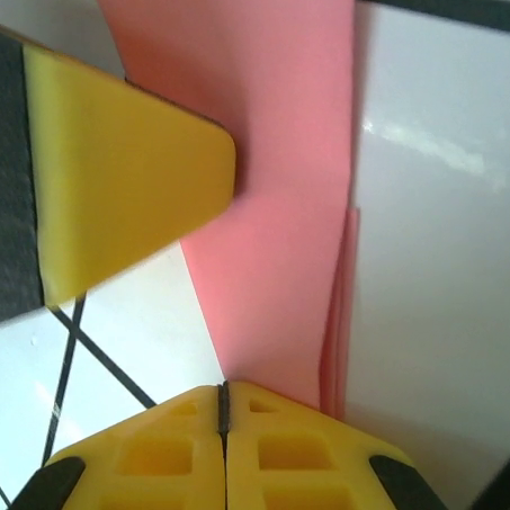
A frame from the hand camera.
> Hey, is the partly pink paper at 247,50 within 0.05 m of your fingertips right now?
no
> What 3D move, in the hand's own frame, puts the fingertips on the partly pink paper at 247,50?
0.004 m right; 0.068 m up; 0.021 m forward
